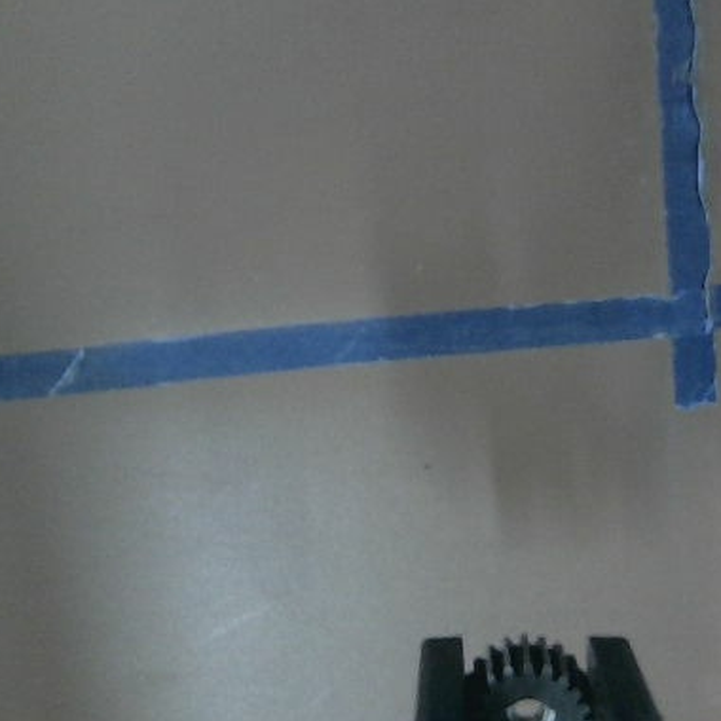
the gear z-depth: 5.7 inches.
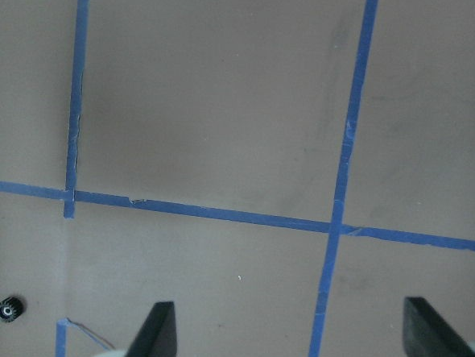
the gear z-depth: 14.0 inches.
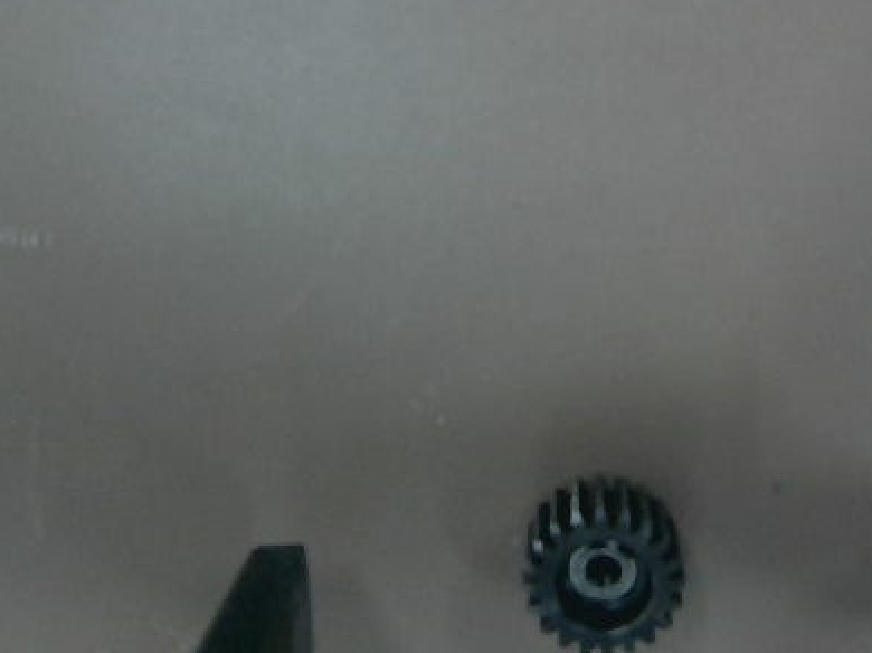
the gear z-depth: 5.7 inches.
